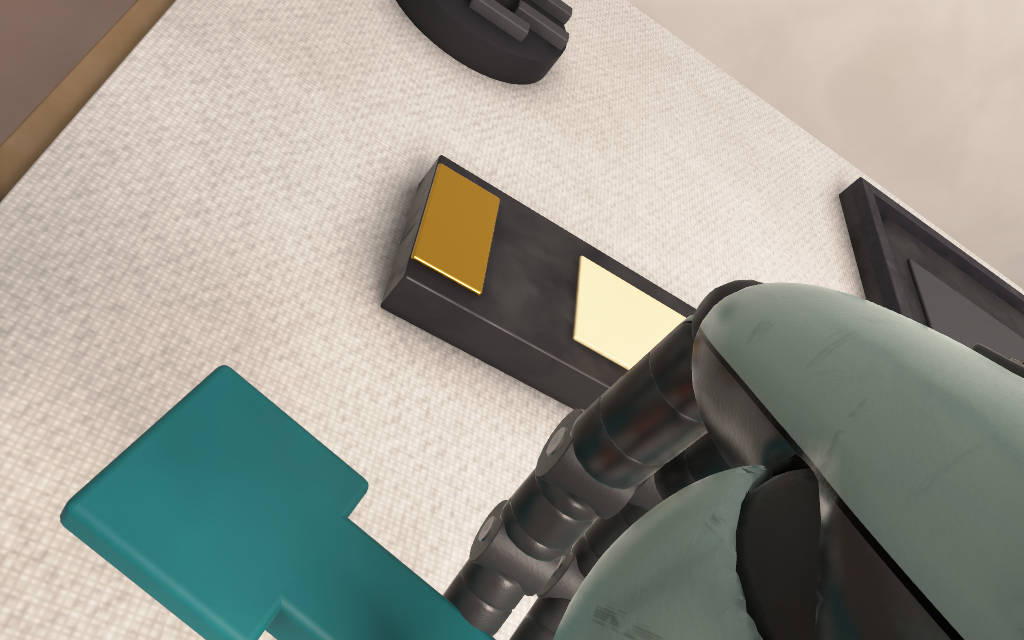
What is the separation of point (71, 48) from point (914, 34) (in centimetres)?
198.0

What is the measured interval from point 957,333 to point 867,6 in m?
1.554

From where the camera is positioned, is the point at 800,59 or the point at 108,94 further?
the point at 800,59

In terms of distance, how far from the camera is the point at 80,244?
44.9 cm

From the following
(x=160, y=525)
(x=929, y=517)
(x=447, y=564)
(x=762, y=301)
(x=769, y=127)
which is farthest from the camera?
(x=769, y=127)

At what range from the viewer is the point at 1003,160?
8.255 feet

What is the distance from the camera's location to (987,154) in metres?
2.508

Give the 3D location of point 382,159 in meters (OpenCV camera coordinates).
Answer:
(-0.092, -0.114, 0.629)

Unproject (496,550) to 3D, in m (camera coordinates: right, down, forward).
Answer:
(-0.003, 0.045, 0.174)

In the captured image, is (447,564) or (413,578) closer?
(413,578)

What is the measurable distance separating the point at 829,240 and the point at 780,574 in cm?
99.2

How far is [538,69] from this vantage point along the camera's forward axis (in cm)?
80.2

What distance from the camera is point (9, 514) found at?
0.359m

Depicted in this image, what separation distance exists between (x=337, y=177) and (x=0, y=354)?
252 millimetres

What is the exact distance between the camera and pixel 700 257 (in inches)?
31.98

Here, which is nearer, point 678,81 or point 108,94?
point 108,94

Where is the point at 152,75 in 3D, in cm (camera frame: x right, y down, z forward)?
(-22.3, -15.2, 54.7)

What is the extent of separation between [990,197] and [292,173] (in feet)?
8.450

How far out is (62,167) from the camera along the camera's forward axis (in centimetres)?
47.0

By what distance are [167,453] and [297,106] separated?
487 millimetres

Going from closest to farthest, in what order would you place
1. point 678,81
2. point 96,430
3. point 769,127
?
point 96,430 < point 678,81 < point 769,127

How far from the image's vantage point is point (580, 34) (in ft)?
3.102

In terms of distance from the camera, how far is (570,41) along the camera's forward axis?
921mm
